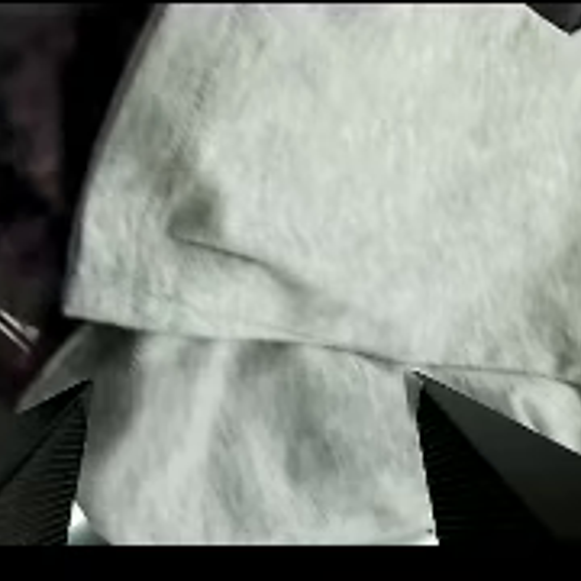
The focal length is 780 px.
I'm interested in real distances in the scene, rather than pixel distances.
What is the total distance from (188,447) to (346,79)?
123mm

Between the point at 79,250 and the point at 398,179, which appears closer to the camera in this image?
the point at 79,250

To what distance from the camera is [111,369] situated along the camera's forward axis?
211 mm

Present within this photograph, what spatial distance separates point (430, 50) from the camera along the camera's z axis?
259 millimetres

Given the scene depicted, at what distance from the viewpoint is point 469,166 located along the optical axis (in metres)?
0.297

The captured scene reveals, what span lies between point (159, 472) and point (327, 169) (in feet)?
0.353

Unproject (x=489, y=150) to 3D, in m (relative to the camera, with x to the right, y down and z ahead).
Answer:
(0.076, -0.054, 0.302)

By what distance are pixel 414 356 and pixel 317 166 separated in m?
0.108

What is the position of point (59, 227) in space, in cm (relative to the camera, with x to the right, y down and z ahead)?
(-5.6, -1.5, 18.5)

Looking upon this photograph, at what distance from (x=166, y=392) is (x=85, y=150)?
77mm

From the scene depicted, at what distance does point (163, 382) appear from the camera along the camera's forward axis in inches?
8.79

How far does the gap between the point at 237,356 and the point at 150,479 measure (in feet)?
0.150

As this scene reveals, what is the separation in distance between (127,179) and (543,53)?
18.7cm

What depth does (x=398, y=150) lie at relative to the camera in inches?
10.48

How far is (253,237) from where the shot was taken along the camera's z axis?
23.3 centimetres

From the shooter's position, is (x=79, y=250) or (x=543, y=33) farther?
(x=543, y=33)

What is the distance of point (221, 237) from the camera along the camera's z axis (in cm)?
22.4

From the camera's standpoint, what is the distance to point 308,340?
0.267m

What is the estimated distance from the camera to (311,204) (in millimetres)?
246

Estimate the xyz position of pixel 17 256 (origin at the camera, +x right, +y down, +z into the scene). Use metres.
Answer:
(-0.065, -0.008, 0.180)

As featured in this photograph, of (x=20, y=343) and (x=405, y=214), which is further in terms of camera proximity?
(x=405, y=214)
